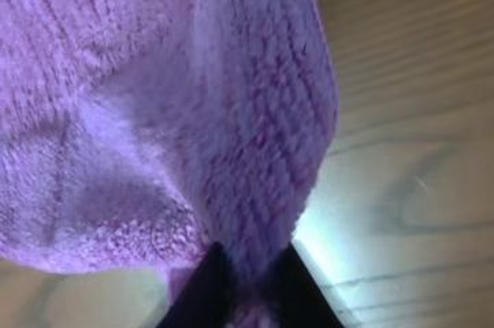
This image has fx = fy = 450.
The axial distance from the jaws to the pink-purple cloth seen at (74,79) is 6 inches.
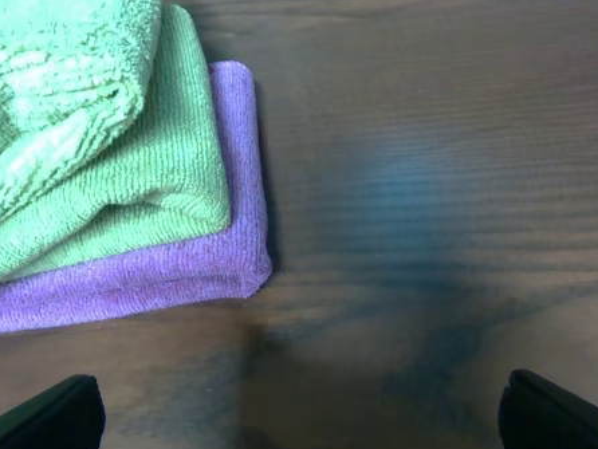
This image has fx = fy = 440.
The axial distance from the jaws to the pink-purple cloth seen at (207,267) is 3 inches.
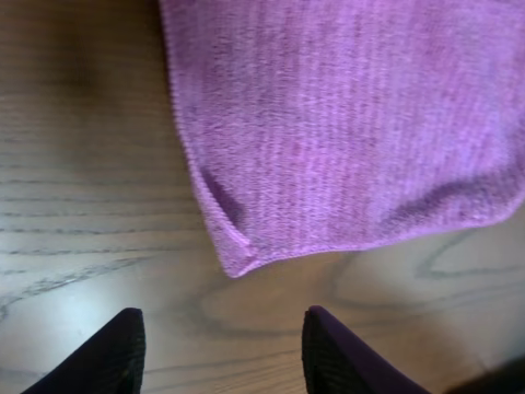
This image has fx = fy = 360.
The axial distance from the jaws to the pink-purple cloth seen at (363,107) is 5 inches.
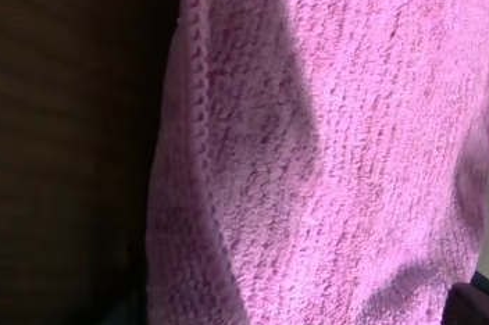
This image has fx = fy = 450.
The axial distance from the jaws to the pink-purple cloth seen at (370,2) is 3 inches.
